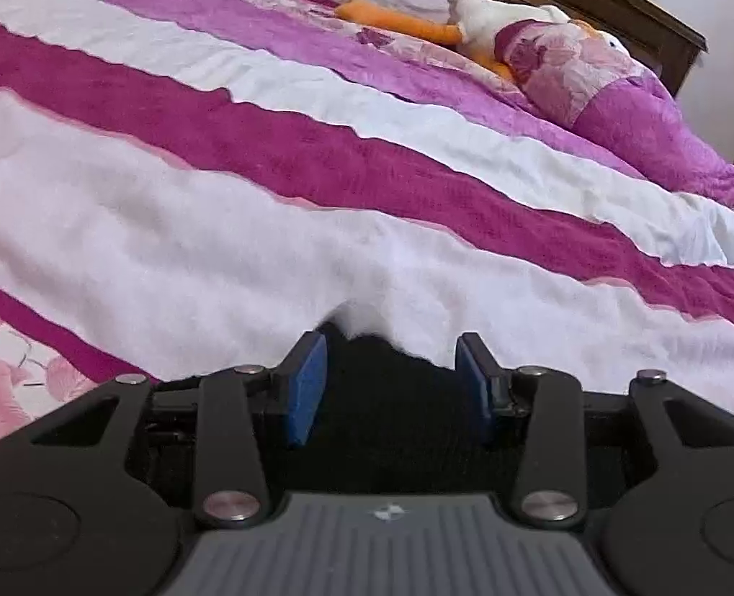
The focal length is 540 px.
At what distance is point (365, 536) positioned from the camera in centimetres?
6.0

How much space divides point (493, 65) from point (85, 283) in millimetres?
1184

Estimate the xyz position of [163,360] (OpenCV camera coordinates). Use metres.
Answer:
(-0.085, 0.028, 0.215)

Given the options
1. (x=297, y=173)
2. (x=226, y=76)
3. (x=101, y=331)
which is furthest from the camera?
(x=226, y=76)

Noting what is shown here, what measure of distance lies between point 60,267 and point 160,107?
0.851 feet

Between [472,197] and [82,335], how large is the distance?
0.365 m

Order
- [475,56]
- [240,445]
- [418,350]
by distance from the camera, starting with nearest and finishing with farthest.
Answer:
[240,445]
[418,350]
[475,56]

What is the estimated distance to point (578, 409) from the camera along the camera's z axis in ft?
0.287

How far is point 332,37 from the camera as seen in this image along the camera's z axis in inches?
40.72

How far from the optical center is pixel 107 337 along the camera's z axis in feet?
0.693

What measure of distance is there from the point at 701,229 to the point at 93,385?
28.25 inches

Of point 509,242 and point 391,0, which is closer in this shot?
point 509,242

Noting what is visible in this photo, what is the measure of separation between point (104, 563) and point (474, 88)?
107.8 centimetres

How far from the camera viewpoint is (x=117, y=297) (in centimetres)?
22.7

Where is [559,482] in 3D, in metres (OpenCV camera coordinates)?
(0.026, 0.026, 0.068)

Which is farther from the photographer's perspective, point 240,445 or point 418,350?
point 418,350

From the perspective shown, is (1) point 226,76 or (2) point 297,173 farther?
(1) point 226,76

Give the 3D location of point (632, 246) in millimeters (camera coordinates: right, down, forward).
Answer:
(285, -49, 527)

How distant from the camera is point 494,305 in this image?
323 mm

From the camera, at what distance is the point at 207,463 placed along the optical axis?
7.3cm

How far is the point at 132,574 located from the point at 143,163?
0.316 metres

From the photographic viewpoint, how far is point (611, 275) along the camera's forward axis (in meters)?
0.432

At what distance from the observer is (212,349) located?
0.230 metres
